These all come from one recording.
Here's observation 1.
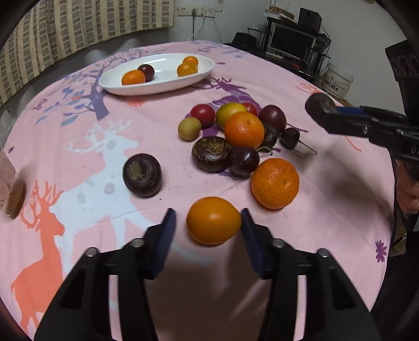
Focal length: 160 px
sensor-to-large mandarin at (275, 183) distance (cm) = 12
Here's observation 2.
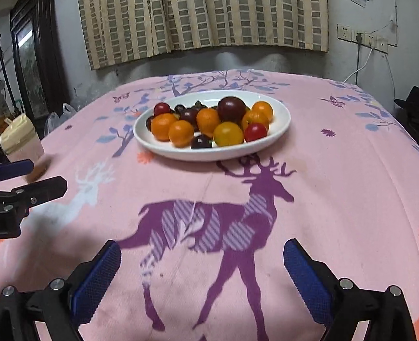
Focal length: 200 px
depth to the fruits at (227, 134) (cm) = 25
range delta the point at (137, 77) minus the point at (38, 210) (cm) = 94
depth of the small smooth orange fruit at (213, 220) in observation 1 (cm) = 10
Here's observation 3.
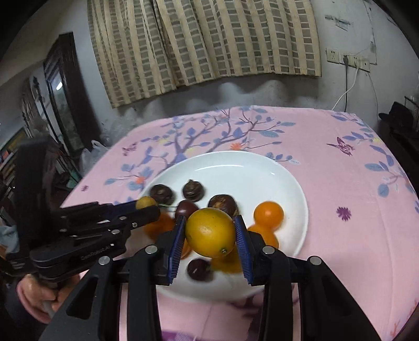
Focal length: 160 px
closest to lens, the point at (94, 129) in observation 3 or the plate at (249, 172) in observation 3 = plate at (249, 172) in observation 3
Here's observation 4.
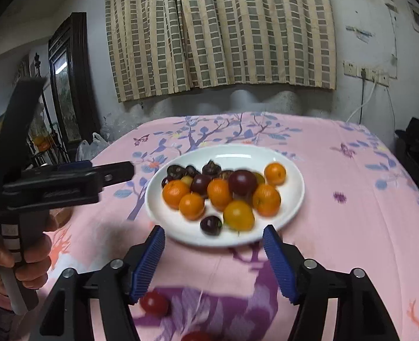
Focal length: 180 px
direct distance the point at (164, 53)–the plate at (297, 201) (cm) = 103
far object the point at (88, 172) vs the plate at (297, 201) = plate at (297, 201)
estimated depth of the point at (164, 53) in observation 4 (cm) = 86
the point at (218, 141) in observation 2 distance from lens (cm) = 26
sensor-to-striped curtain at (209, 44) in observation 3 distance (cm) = 65
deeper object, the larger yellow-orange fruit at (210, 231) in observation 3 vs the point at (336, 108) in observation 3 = point at (336, 108) in observation 3
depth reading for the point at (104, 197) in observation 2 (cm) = 23
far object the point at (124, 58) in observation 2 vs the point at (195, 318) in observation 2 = point at (124, 58) in observation 2
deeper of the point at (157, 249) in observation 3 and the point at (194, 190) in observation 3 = point at (194, 190) in observation 3
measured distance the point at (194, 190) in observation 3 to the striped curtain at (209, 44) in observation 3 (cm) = 84
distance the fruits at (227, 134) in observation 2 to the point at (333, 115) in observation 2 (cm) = 26
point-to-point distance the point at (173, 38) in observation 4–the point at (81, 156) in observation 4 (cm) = 97
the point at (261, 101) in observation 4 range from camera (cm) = 97
